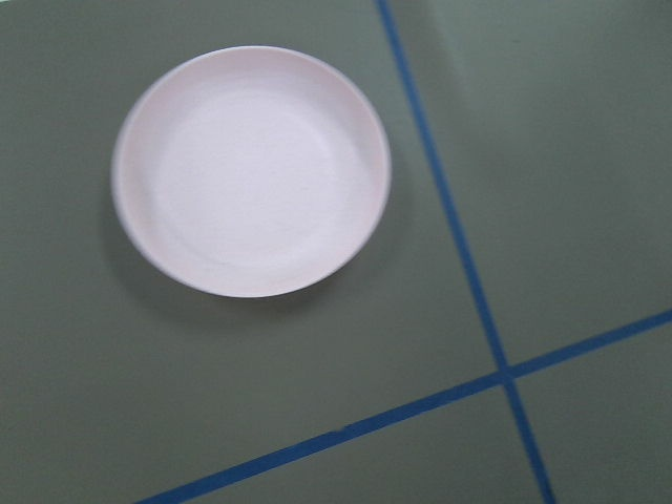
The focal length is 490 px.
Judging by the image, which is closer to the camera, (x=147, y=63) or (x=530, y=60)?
(x=147, y=63)

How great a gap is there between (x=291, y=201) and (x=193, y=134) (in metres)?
0.091

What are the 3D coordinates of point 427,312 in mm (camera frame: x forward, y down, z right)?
(378, 45, 71)

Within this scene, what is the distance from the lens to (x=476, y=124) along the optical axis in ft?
1.394

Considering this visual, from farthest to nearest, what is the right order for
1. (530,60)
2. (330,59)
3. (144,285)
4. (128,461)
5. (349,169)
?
(530,60) → (330,59) → (349,169) → (144,285) → (128,461)

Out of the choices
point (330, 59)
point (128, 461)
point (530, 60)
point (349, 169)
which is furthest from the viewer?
point (530, 60)

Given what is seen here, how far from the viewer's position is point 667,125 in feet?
1.503

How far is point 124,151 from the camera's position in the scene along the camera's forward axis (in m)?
0.352

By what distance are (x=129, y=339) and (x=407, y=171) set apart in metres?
0.249

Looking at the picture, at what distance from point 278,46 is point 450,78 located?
6.02 inches

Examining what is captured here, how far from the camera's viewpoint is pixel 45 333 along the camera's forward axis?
332 mm

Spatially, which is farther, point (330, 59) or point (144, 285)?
point (330, 59)

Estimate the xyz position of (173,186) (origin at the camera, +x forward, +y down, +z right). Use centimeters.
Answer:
(36.4, -5.1, -12.1)

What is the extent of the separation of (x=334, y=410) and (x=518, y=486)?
14.7cm

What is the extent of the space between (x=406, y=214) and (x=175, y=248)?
0.590ft

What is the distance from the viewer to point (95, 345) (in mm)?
335

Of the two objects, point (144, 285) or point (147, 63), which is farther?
point (147, 63)

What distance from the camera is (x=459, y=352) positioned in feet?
1.229

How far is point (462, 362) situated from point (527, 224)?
0.131 metres

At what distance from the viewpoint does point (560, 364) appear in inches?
15.13

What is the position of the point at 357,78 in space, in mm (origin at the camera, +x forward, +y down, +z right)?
(417, -151, 18)

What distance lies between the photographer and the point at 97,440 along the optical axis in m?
0.322

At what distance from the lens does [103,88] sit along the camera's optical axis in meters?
0.378
